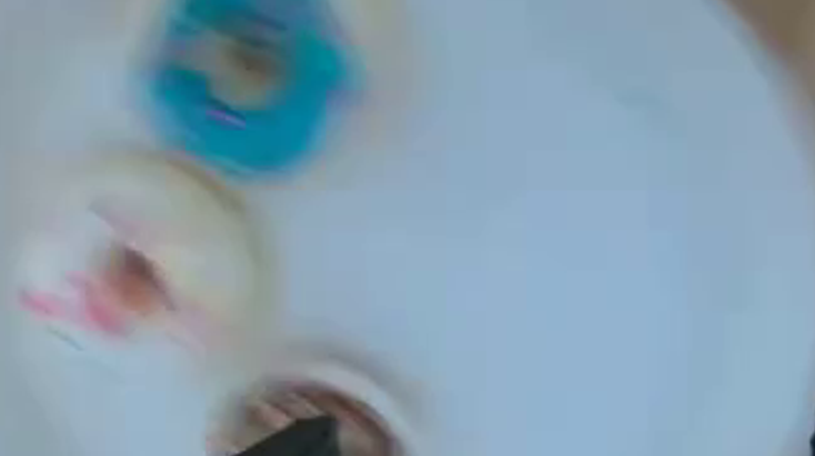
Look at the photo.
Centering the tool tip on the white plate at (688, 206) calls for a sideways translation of 3.0 centimeters to the right.
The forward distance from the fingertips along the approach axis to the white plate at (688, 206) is 6.8 centimeters.
